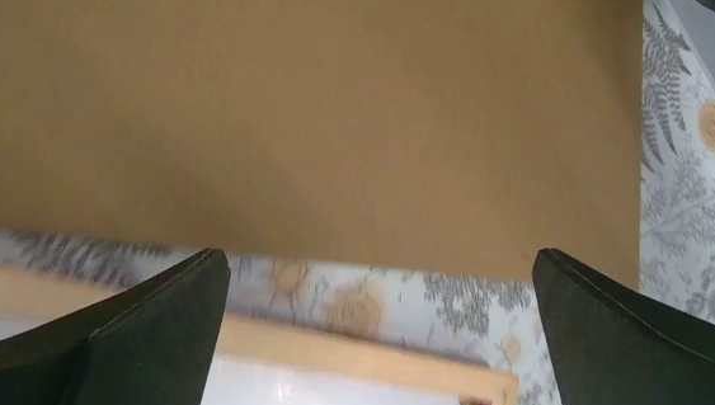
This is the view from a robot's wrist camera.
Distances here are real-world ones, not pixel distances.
Next, the distance between the point at 527,106 and the point at 514,248. Around 83 mm.
Estimate the camera's range to the point at 300,18. Around 252 mm.
The point at 238,205 vs the point at 514,248, which is nearer the lens? The point at 238,205 is closer to the camera.
In this photo, does the point at 527,106 lie less than 650 mm from the point the shot was taken from? Answer yes or no. Yes
Is the point at 395,206 more than 100 mm from where the picture was taken? Answer yes or no. Yes
What's the range from the camera to the point at 399,141? 271 mm or so.
